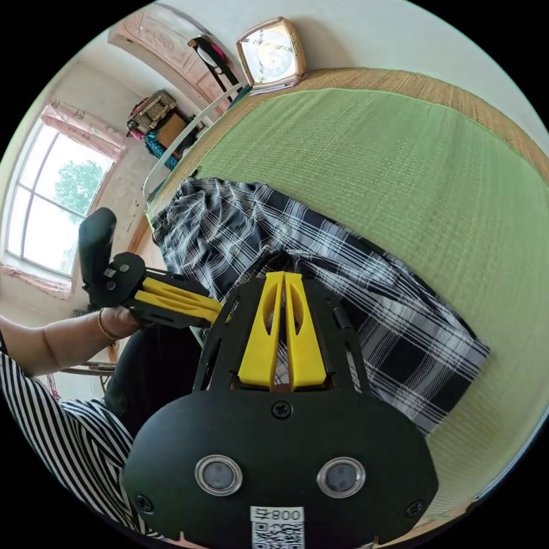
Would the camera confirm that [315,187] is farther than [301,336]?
Yes

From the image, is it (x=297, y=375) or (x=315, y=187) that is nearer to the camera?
(x=297, y=375)

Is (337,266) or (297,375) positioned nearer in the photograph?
(297,375)

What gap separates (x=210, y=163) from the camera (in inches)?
17.33

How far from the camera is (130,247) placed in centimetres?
218.1

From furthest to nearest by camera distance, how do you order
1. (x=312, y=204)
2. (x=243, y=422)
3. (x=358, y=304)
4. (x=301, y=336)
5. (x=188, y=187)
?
1. (x=188, y=187)
2. (x=312, y=204)
3. (x=358, y=304)
4. (x=301, y=336)
5. (x=243, y=422)

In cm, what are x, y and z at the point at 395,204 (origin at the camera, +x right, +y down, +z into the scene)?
(14.9, -8.8, 16.8)

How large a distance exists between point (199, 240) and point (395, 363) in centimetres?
34.5

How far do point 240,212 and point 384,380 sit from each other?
311 millimetres

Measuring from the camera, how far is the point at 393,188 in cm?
17.3

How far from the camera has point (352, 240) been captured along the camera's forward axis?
0.558ft

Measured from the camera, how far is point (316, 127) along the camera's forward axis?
0.270 m

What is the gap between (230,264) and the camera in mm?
260

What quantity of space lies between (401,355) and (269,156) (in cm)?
39.8

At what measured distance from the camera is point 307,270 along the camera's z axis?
0.184m

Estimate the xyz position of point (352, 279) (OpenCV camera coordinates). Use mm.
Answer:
(78, 5, 159)

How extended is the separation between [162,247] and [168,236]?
39 mm

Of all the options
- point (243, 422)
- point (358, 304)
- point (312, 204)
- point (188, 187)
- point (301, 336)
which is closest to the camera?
point (243, 422)

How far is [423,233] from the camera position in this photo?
14.5cm

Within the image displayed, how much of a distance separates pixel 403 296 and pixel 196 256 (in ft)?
1.069

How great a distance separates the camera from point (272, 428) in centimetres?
3.8

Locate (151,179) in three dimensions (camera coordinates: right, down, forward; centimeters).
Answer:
(-59.3, -46.0, 61.8)

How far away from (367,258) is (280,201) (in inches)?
5.80
